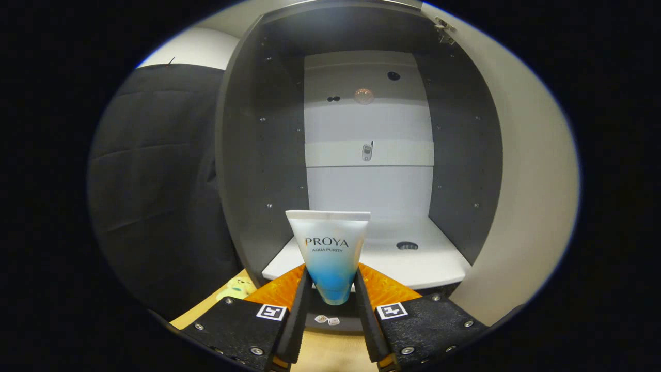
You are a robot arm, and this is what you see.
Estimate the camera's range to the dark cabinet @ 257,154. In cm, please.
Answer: roughly 23.0 centimetres
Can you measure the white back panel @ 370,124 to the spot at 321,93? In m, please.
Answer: roughly 0.168 metres
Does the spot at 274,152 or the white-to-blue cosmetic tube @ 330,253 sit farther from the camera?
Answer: the spot at 274,152
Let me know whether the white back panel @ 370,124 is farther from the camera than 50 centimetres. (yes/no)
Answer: no
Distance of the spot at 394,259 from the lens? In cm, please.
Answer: roughly 25.5 centimetres
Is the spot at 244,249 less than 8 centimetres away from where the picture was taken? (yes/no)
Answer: no
